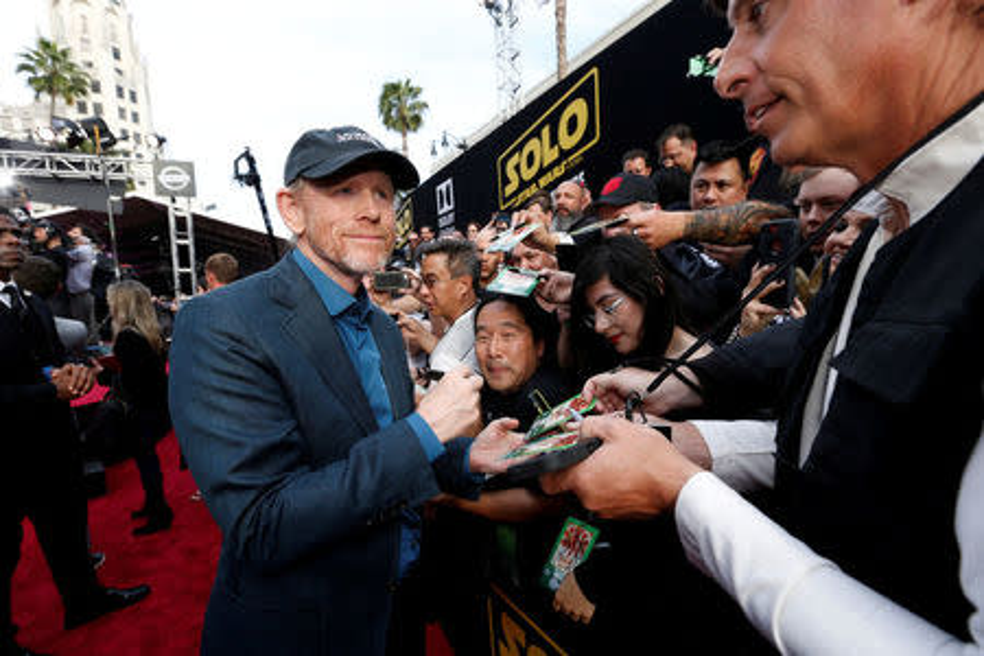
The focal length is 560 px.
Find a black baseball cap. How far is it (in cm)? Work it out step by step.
Location: (344, 156)
Edge pixels: (291, 151), (416, 169)
Apparent span = √((416 − 291)² + (169 − 151)²) = 126 px
True span ≈ 21.5 cm
Depth = focal length × true span / apparent span = 560 × 21.5 / 126 = 95.6 cm
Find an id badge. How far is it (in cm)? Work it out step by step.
Location: (569, 552)
Edge pixels: (545, 587), (584, 523)
Apparent span = √((584 − 545)² + (587 − 523)²) = 75 px
True span ≈ 13.0 cm
Depth = focal length × true span / apparent span = 560 × 13.0 / 75 = 97.1 cm
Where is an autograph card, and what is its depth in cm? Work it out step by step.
Location: (543, 444)
Edge pixels: (504, 458), (578, 434)
Apparent span = √((578 − 504)² + (458 − 434)²) = 78 px
True span ≈ 11.2 cm
Depth = focal length × true span / apparent span = 560 × 11.2 / 78 = 80.4 cm
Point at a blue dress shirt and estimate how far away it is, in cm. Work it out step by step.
Location: (372, 377)
Edge pixels: (298, 250), (416, 556)
Apparent span = √((416 − 298)² + (556 − 250)²) = 328 px
True span ≈ 59.2 cm
Depth = focal length × true span / apparent span = 560 × 59.2 / 328 = 101.1 cm
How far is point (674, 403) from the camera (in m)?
1.04
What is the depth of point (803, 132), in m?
0.61
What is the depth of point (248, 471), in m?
0.76
